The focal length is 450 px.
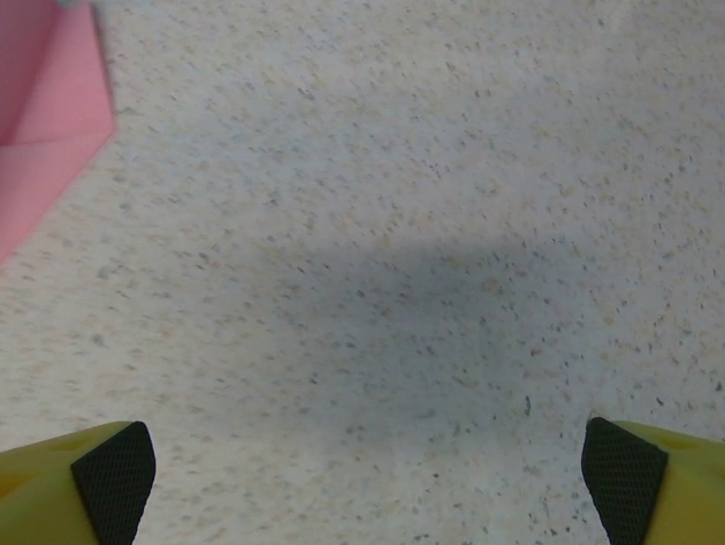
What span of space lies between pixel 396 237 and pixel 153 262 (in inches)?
4.61

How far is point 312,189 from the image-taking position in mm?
231

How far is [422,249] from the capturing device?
0.22m

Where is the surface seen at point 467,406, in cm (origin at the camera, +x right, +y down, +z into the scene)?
(4.5, 5.7, 19.2)

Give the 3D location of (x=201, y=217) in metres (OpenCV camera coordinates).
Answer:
(-0.080, -0.027, 0.224)

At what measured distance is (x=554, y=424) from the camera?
189mm

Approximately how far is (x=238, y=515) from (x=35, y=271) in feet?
0.49

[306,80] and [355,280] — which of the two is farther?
[306,80]

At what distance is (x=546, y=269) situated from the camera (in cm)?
21.6

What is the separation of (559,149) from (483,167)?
44mm

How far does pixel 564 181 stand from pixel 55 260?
0.26 meters

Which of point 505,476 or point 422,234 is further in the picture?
point 422,234

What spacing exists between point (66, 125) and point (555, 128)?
0.879ft

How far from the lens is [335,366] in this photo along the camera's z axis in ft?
0.65

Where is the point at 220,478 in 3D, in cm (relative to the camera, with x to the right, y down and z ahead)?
(-5.7, 8.3, 17.9)

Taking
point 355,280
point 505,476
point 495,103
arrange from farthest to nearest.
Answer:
1. point 495,103
2. point 355,280
3. point 505,476

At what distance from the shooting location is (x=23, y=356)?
197 mm

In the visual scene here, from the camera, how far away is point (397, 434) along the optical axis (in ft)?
0.61

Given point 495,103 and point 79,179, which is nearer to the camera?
point 79,179

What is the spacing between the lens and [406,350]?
0.20m

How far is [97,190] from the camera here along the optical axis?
9.00 inches

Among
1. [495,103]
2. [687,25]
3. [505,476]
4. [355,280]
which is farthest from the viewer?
[687,25]

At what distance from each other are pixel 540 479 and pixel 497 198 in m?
0.13
